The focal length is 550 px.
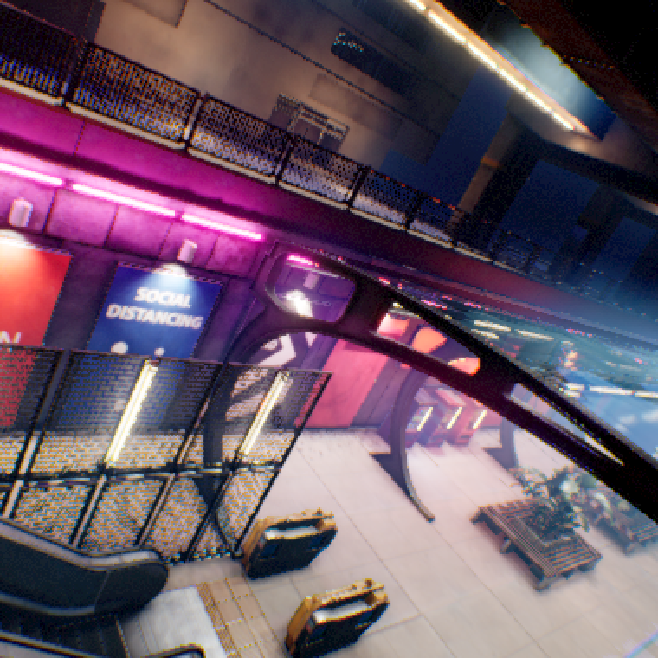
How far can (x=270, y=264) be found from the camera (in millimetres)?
12554

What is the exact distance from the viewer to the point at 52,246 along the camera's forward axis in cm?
1044

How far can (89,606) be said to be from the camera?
9.37m

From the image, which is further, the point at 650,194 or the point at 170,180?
the point at 650,194

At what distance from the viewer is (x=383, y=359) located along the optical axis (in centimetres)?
1852

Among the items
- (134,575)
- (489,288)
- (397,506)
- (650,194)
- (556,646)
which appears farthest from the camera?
(650,194)

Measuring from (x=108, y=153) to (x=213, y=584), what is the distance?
8.76 m

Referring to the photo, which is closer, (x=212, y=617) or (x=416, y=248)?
(x=212, y=617)

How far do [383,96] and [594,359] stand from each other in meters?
22.3

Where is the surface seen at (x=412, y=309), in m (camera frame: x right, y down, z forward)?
(1.42, -0.38, 9.55)

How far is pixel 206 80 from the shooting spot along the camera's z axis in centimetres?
3071

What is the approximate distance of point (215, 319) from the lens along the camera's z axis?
13.7 m

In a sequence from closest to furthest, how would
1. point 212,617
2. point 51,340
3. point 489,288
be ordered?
point 212,617 < point 51,340 < point 489,288

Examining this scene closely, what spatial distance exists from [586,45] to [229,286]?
11.9 meters

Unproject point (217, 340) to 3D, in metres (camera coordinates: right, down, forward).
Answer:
(-2.89, 0.24, 14.16)

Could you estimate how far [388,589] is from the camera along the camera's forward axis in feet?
45.3

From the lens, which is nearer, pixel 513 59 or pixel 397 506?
pixel 397 506

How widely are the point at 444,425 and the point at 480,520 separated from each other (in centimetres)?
396

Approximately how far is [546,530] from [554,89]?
57.6ft

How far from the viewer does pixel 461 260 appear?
59.9 feet

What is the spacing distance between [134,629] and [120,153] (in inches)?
338

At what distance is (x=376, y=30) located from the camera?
115ft

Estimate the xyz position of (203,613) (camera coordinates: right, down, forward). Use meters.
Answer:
(-2.40, 5.35, 10.73)
